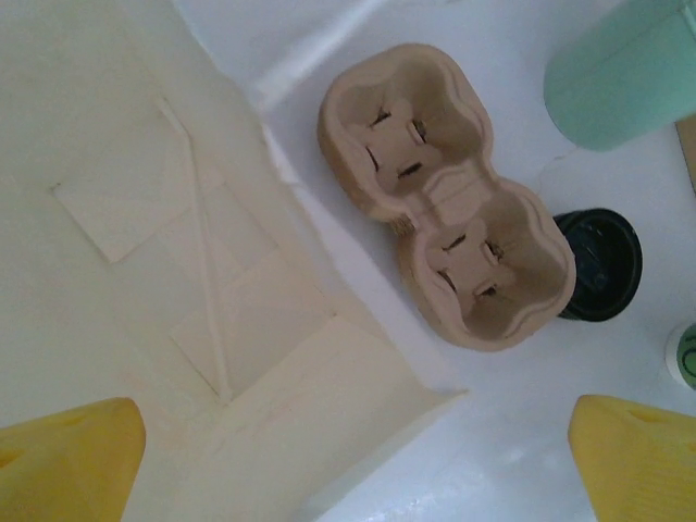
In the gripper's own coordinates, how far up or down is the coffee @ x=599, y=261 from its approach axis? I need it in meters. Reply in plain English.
The gripper's vertical error to the coffee @ x=599, y=261, expressed in its own frame, is 0.082 meters down.
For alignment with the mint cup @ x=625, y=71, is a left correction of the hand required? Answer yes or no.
No
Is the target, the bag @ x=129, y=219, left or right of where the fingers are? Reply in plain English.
Relative to my fingers, the bag @ x=129, y=219 is on my left.
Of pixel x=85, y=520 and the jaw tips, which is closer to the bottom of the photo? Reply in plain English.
Pixel x=85, y=520 is nearer the bottom of the photo than the jaw tips.
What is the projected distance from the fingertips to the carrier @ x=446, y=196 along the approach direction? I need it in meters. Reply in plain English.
To be level with the carrier @ x=446, y=196, the gripper must still advance 0.201 meters.
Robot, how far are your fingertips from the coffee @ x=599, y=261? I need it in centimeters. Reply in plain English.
Measured at the fingertips, my distance to the coffee @ x=599, y=261 is 33.5 centimeters.
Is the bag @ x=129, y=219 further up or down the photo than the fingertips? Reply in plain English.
The bag @ x=129, y=219 is further up in the photo.
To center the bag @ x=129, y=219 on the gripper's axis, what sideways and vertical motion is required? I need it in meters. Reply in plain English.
To line the gripper up with the bag @ x=129, y=219 in its own frame, it should move 0.168 meters to the left and 0.039 meters down.
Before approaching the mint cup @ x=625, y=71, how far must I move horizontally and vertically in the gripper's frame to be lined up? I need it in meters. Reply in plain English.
To center the mint cup @ x=625, y=71 on the tool axis, the gripper moves 0.197 meters to the right and 0.063 meters up.
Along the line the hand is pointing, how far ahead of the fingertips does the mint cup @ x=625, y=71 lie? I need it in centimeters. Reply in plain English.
In the pointing direction, the distance still to close between the jaws and the mint cup @ x=625, y=71 is 26.7 centimeters.
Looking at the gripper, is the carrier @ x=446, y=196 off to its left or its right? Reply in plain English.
The lateral correction needed for the carrier @ x=446, y=196 is to the right.
